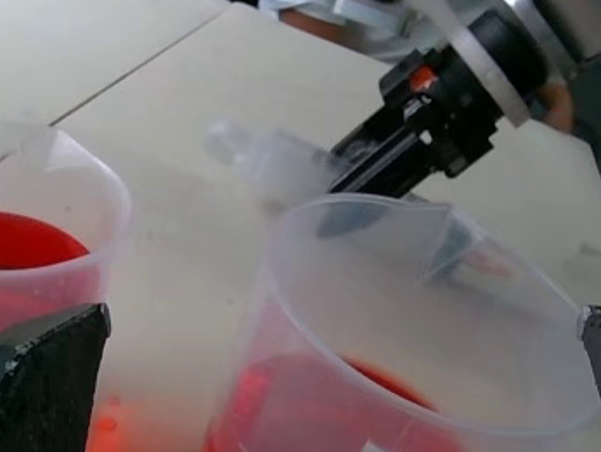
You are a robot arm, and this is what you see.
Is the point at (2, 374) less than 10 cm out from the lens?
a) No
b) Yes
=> b
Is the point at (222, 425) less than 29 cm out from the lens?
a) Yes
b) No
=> a
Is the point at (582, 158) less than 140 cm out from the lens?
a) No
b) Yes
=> b
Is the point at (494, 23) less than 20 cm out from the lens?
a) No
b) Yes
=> a
